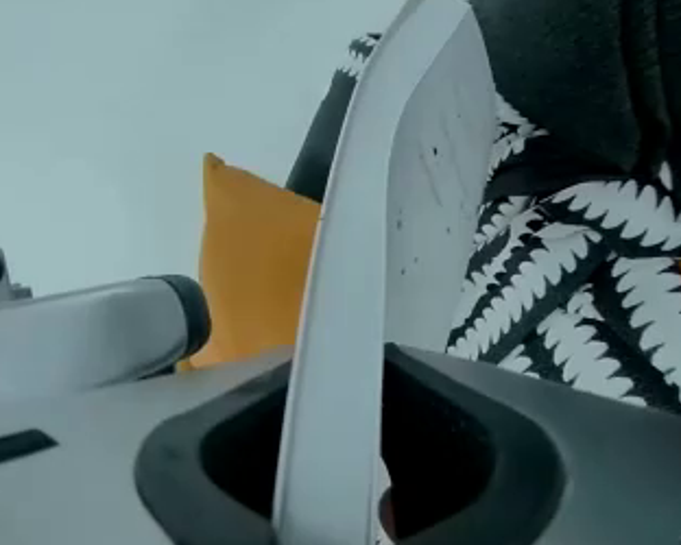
the surface at 223,55 camera depth (inches): 19.8
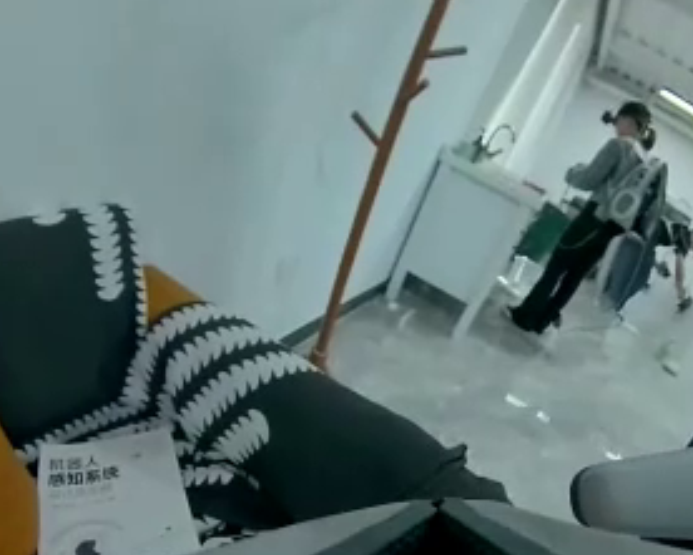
the surface at 405,237 camera depth (inches): 72.2
